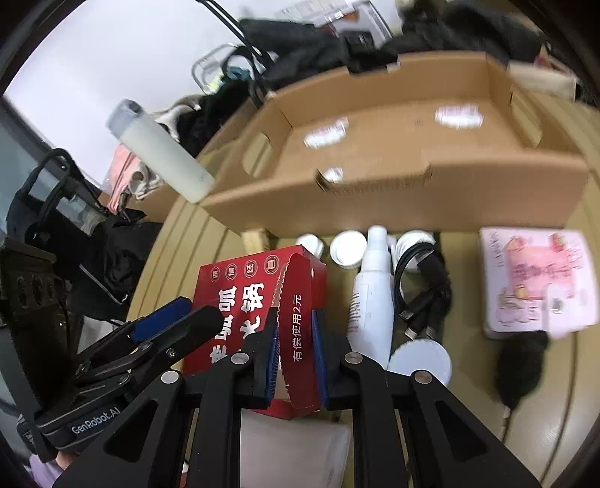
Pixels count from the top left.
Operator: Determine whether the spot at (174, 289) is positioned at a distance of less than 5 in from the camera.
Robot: no
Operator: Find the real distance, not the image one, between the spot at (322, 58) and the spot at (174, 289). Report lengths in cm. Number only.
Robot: 51.8
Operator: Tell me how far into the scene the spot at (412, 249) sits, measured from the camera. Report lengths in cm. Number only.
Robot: 12.6
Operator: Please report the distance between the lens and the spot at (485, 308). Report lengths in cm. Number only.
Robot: 10.1
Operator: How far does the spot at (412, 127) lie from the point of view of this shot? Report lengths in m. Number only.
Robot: 0.206
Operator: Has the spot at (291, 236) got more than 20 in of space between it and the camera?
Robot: no
